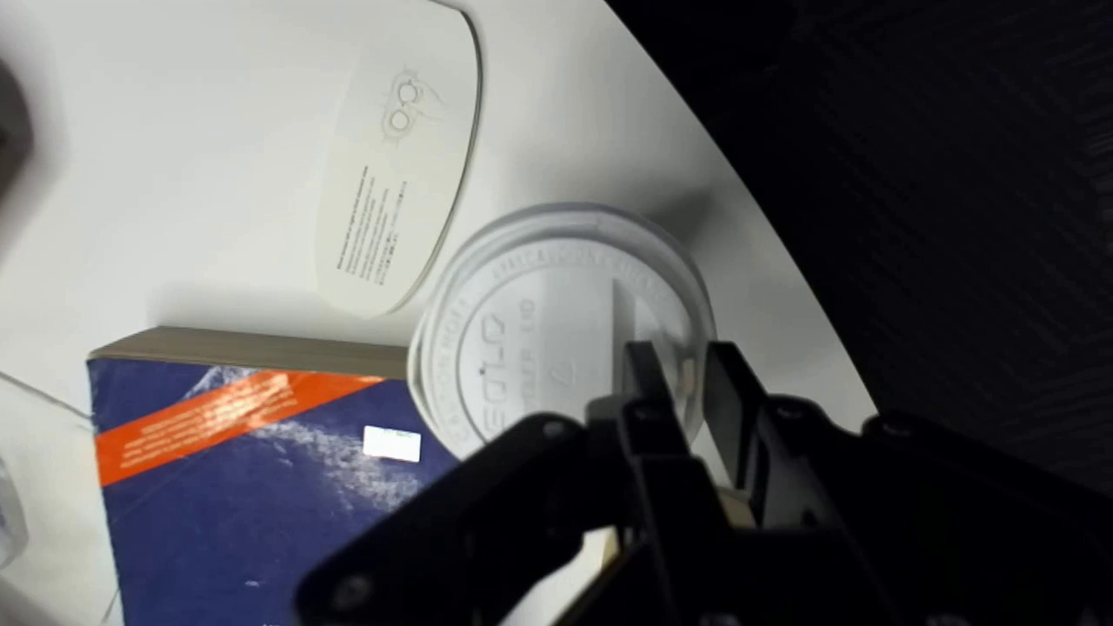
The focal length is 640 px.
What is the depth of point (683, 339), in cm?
17.6
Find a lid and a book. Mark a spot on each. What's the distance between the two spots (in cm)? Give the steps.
Lid: at (569, 281), depth ~ 17.5 cm
Book: at (268, 446), depth ~ 29.8 cm
Gap in the image plane ~ 15.6 cm
Depth gap = 29.8 - 17.5 = 12.3 cm
Distance = sqrt(gap in the image plane**2 + depth gap**2) = sqrt(15.6**2 + 12.3**2) = 19.9 cm
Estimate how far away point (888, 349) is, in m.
1.13
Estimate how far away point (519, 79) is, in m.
0.29
